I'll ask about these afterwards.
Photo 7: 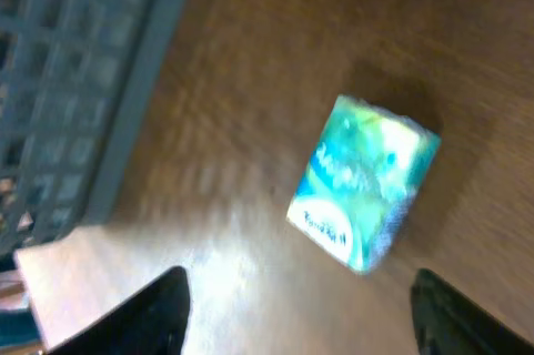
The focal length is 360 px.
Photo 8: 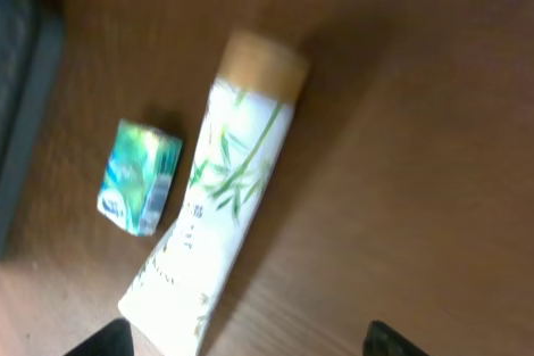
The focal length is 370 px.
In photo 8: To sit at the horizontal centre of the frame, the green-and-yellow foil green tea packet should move right.
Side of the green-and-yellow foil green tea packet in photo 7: right.
